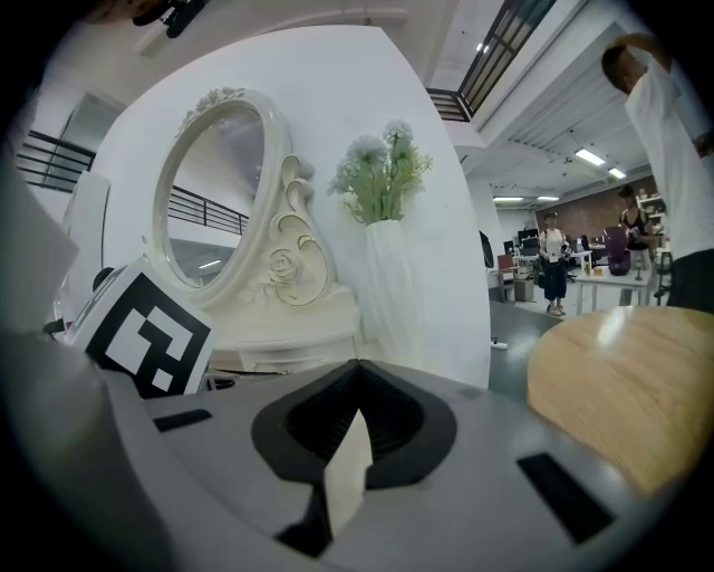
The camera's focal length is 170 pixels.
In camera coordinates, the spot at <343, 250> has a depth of 34.4 cm.
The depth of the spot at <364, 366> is 9.7 cm.
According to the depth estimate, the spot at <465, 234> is 34.0 cm from the camera.
